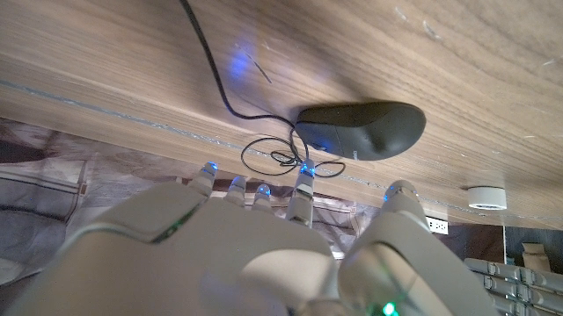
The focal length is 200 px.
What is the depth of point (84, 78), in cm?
19.6
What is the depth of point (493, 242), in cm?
77.4
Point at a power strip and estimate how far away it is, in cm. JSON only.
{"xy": [438, 225], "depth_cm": 74.0}
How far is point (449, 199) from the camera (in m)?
0.414
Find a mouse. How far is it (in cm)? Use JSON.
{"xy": [364, 131], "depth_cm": 15.4}
